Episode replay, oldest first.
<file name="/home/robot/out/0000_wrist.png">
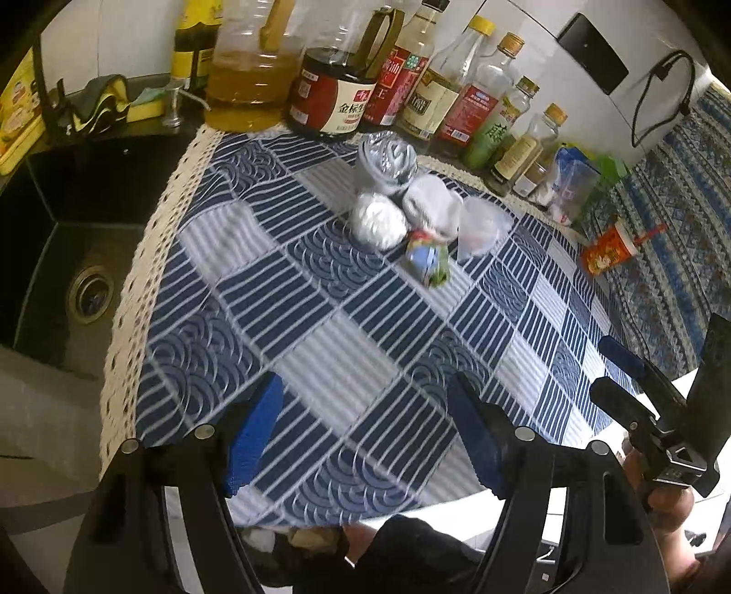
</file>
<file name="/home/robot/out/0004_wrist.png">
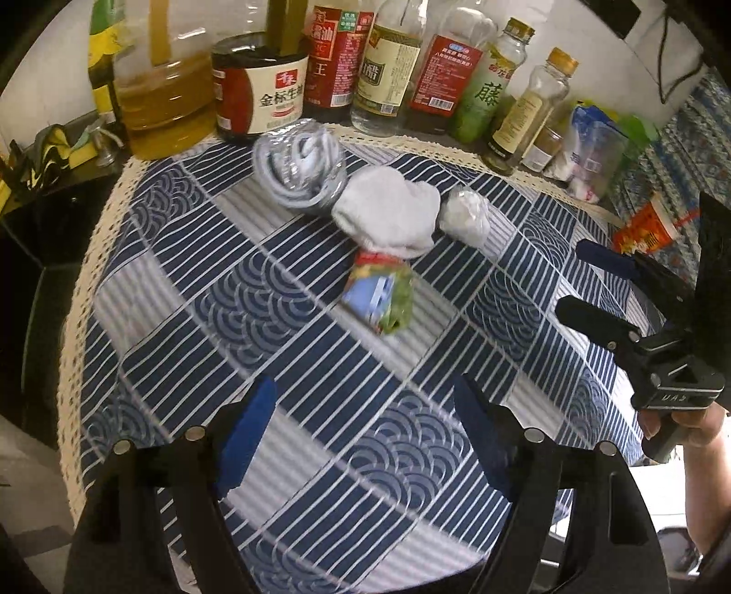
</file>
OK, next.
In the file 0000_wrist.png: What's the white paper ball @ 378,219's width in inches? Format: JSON {"estimate_in": 2.2}
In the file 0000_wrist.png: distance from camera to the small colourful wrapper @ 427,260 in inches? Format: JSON {"estimate_in": 10.4}
